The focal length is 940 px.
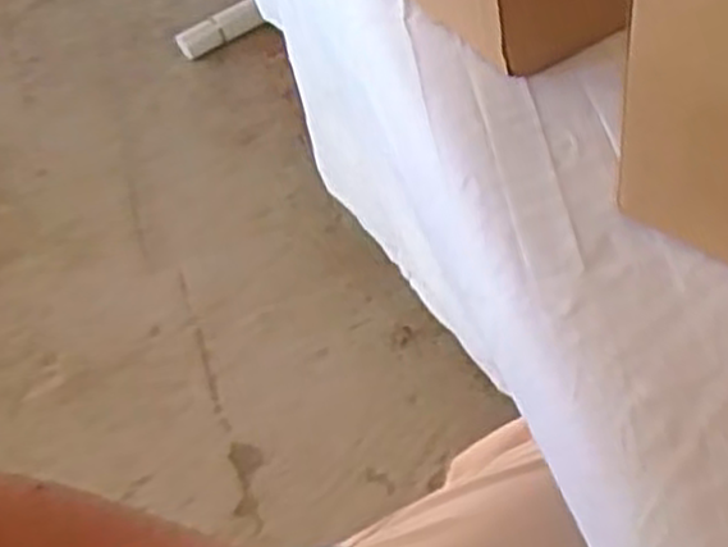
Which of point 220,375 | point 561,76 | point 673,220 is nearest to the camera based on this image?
point 673,220

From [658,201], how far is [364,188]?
0.628 meters

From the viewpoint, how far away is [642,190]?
42.1 cm

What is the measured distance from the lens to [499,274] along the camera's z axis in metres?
0.460

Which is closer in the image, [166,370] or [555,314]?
[555,314]

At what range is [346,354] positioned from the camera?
45.72 inches

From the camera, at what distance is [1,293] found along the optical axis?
131.0 cm

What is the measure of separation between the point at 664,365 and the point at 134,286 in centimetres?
94.3

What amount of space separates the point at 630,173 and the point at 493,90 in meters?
0.117

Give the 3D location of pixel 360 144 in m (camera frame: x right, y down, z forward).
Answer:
(0.001, -0.131, 0.971)

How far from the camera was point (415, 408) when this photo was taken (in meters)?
1.109

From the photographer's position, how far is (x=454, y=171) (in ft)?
1.635

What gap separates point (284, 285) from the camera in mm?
1220

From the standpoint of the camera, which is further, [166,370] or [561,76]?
[166,370]

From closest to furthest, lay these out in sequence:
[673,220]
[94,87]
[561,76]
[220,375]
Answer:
[673,220]
[561,76]
[220,375]
[94,87]

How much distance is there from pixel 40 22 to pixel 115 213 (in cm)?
39.9

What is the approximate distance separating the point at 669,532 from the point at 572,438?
6.0 centimetres

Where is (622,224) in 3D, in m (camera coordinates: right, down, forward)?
(0.128, -0.023, 0.454)

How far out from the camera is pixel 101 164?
4.555ft

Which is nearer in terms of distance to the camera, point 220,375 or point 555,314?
point 555,314

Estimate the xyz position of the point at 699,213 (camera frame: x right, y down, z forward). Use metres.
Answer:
(0.153, -0.026, 0.410)

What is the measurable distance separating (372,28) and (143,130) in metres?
0.900

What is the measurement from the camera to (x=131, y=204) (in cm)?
132.5
